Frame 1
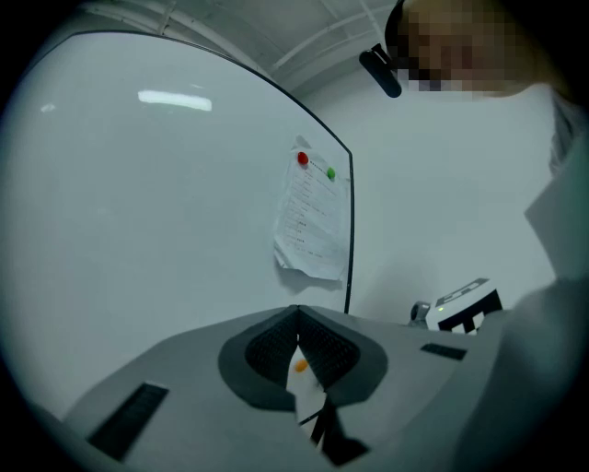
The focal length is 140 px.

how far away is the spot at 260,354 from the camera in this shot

The spot at 260,354 sits about 60 mm away.

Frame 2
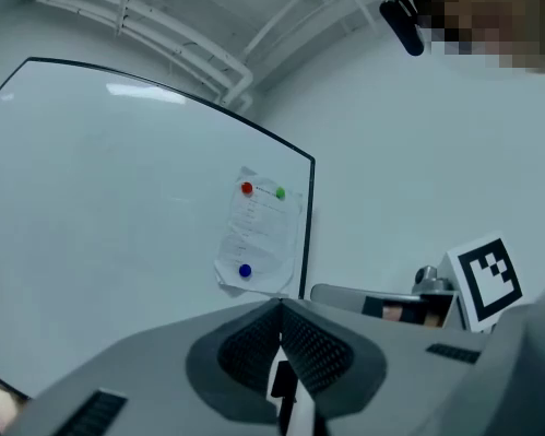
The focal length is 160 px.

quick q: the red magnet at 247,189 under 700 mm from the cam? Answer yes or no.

yes

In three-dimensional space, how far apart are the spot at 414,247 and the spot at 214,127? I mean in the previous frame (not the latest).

It's about 657 mm.

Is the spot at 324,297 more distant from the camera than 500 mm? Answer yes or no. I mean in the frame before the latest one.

no

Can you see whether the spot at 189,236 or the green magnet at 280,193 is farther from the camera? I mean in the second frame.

That would be the green magnet at 280,193.

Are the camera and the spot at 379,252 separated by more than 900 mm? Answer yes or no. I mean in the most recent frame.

no

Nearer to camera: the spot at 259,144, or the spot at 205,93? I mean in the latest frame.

The spot at 259,144 is nearer the lens.

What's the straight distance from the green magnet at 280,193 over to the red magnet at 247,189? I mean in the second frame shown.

Just about 102 mm.

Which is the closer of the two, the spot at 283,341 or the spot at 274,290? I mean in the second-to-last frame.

The spot at 283,341 is closest.

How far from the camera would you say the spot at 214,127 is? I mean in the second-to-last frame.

The depth is 169 mm.

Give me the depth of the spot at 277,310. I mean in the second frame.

99 mm, roughly.

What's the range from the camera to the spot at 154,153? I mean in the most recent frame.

Its depth is about 315 mm.

